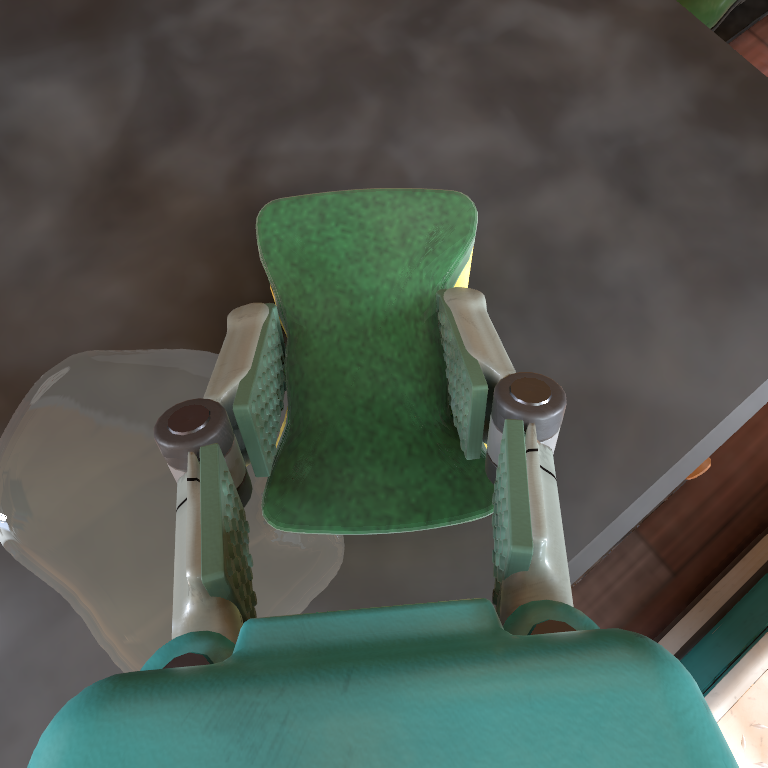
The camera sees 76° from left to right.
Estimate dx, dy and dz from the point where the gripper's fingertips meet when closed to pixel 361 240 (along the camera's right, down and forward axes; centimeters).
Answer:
(0.0, -3.3, 0.2)

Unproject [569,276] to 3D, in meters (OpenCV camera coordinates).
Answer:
(0.065, -0.038, 0.171)

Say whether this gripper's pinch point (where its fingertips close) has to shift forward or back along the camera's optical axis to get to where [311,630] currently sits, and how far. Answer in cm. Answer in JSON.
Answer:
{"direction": "back", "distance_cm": 7.7}

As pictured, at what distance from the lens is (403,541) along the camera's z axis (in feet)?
0.492

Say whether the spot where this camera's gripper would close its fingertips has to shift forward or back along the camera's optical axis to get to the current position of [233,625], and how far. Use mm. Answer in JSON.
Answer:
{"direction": "back", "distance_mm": 59}

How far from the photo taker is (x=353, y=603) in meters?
0.146

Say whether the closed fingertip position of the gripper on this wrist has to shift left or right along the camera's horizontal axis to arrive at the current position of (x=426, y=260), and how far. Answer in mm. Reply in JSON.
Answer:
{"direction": "right", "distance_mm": 18}

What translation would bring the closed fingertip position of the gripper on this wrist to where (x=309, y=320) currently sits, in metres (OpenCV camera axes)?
(-0.014, -0.010, -0.002)

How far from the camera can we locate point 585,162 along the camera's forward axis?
0.182m

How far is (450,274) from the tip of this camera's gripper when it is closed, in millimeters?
35

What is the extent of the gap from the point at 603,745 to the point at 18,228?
0.712 ft

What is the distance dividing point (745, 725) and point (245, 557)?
2.490 feet

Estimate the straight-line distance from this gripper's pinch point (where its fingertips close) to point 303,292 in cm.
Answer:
2.4

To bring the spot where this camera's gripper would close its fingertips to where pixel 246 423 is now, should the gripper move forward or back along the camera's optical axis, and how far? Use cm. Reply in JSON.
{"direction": "back", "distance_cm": 2.8}

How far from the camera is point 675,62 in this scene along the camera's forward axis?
0.193 m

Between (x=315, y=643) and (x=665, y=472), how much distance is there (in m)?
0.138

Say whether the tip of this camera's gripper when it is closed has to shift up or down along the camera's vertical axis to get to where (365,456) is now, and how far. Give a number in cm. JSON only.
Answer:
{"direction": "down", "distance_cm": 2.6}

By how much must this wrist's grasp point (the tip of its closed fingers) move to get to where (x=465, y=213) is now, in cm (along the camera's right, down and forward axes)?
(3.0, -4.1, 0.3)

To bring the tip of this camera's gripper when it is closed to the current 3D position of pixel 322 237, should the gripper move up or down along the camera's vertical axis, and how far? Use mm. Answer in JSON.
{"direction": "up", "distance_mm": 34}

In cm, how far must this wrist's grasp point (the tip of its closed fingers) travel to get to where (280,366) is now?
2.3
